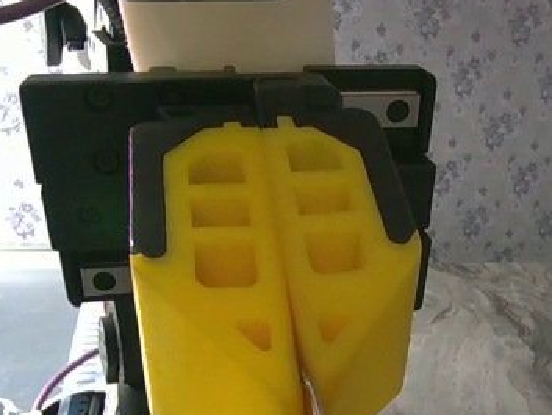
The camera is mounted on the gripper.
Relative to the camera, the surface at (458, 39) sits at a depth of 72 centimetres.
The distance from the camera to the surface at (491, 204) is 82 centimetres.
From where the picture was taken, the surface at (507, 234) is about 85 centimetres away.
